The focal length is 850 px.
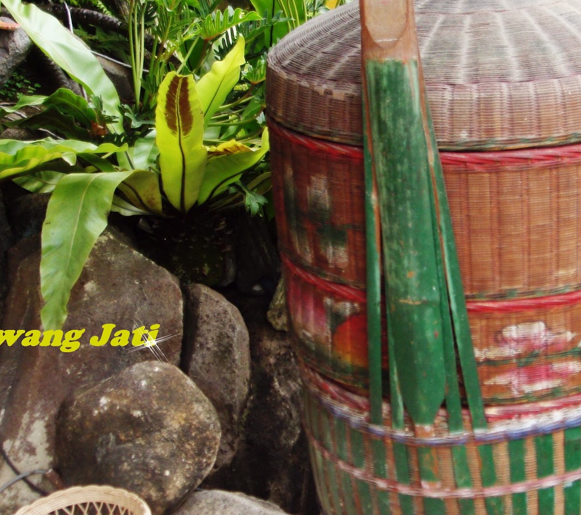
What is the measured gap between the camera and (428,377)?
116 centimetres

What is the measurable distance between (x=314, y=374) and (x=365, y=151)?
41 centimetres

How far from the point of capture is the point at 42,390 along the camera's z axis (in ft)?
10.1

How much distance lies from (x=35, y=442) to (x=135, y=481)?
1.38 feet

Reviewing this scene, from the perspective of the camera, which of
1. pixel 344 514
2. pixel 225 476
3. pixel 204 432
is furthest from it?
pixel 225 476

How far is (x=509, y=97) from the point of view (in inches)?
41.9

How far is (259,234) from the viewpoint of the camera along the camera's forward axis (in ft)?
11.9

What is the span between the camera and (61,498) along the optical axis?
2.91 meters

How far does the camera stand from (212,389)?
3.38m

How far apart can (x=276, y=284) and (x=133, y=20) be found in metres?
1.31

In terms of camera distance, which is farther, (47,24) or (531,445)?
(47,24)

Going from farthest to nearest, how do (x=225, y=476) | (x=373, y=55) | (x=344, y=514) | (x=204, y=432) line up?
(x=225, y=476) > (x=204, y=432) > (x=344, y=514) > (x=373, y=55)

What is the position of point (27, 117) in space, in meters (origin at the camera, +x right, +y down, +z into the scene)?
(-1.01, -0.54, 3.33)

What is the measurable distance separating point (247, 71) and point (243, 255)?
77 cm

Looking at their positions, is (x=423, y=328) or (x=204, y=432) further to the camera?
(x=204, y=432)

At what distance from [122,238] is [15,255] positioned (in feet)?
1.29

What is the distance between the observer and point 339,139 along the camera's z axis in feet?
3.77

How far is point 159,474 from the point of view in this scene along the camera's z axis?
2898 millimetres

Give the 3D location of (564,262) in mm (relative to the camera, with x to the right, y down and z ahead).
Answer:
(368, 7, 1122)

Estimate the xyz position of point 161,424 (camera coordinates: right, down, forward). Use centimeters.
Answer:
(-44, 56, 292)

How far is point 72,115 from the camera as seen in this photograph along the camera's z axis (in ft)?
10.9

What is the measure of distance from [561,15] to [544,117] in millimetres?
229

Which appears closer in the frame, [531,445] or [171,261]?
[531,445]
